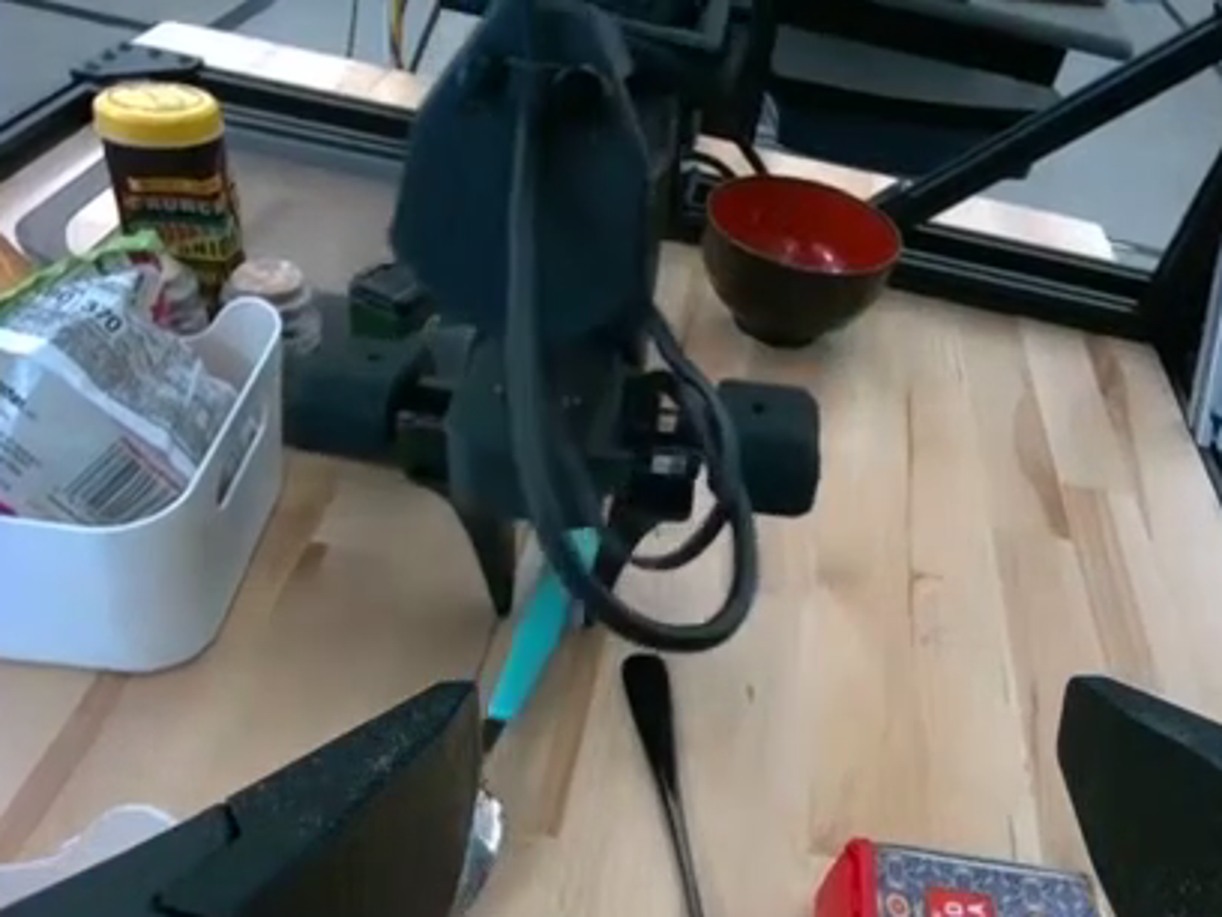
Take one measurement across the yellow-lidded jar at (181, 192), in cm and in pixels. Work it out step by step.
True size ≈ 4.9 cm
Endpoints: (118, 205), (233, 182)
Size in pixels = √((233 - 118)² + (205 - 182)²) = 117 px
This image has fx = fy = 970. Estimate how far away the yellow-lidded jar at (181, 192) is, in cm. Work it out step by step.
Depth = focal length × true size / size in pixels = 970 × 4.9 / 117 = 40.6 cm
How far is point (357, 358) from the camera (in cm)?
35.1
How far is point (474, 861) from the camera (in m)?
0.32
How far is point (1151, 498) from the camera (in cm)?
54.1
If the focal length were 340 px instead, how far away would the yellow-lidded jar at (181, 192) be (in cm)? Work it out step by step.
Depth = focal length × true size / size in pixels = 340 × 4.9 / 117 = 14.2 cm
